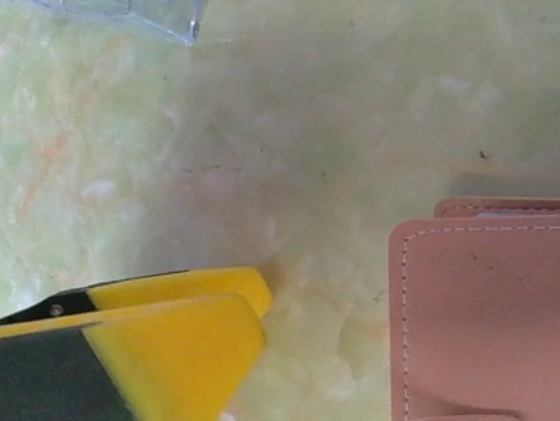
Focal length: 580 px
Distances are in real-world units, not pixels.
The vector from pixel (429, 133) to pixel (238, 403) has a length of 12.8cm.
Between pixel (399, 342) and pixel (238, 403), the one that comes first in depth is pixel (399, 342).
The camera sees pixel (472, 47) at a depth of 16.1cm.
